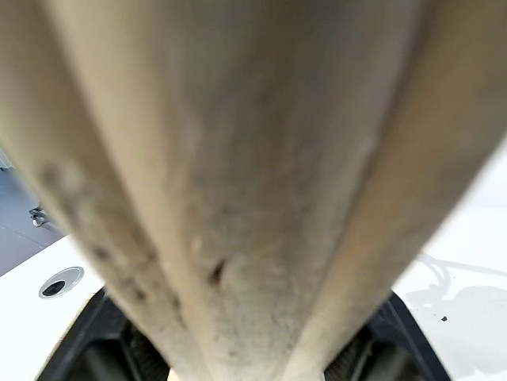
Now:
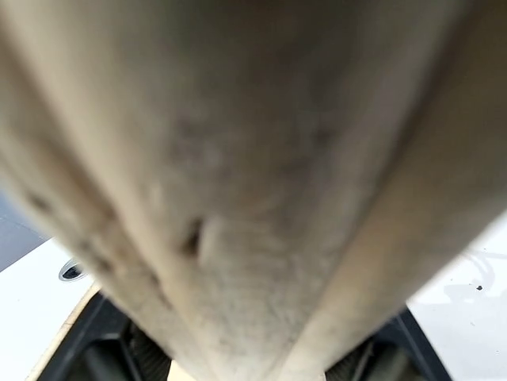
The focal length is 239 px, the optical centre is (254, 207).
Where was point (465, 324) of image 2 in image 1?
hidden
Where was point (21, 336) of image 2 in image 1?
out of view
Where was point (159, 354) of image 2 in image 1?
on the gripper
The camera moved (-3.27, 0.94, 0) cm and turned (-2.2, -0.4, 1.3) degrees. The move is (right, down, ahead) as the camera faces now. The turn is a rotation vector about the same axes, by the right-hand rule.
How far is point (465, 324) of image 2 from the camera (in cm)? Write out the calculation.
In image 1: hidden, so can't triangulate
Estimated depth ≈ 19.1 cm
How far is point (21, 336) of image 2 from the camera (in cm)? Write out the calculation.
In image 1: out of view, so can't triangulate
Estimated depth ≈ 25.4 cm
